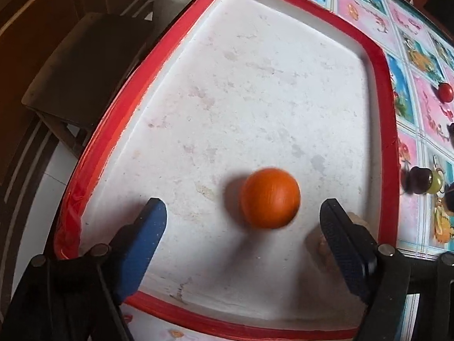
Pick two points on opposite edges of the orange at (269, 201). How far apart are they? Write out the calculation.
Actual size ≈ 3.1 cm
Opposite edges: (269, 167), (269, 230)
Size in the image = 230 - 167 = 63 px
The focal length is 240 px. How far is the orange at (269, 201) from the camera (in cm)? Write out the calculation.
Distance from the camera = focal length · actual size / size in the image = 240 · 3.1 / 63 = 11.8 cm
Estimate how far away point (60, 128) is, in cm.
56.3
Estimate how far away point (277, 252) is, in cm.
13.9
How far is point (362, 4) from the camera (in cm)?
36.6
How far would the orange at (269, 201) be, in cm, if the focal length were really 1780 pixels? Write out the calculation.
Distance from the camera = focal length · actual size / size in the image = 1780 · 3.1 / 63 = 87.6 cm
